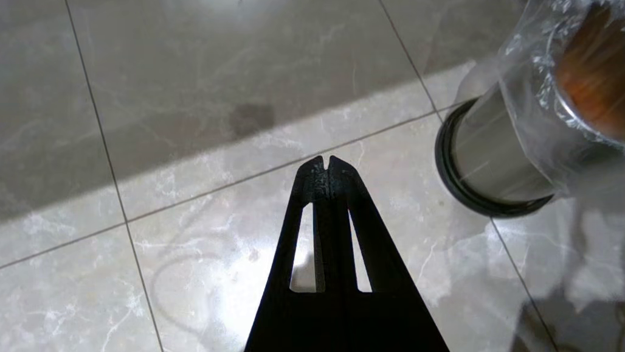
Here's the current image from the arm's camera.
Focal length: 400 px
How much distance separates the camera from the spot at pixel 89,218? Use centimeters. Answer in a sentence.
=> From where the picture was taken, the spot at pixel 89,218 is about 67.0 centimeters away.
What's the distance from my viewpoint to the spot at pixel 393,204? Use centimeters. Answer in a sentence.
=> Measured from the camera, the spot at pixel 393,204 is 72.0 centimeters away.
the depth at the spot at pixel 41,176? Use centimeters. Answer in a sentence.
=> Judging by eye, the spot at pixel 41,176 is 68.7 centimeters from the camera.
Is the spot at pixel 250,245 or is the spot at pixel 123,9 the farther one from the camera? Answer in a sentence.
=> As for the spot at pixel 250,245 and the spot at pixel 123,9, the farther away is the spot at pixel 123,9.
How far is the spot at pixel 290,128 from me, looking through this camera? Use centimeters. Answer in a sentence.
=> The estimated depth of the spot at pixel 290,128 from the camera is 75.3 centimeters.
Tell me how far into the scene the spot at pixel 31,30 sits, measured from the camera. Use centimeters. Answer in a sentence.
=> The spot at pixel 31,30 lies at roughly 77.9 centimeters from the camera.
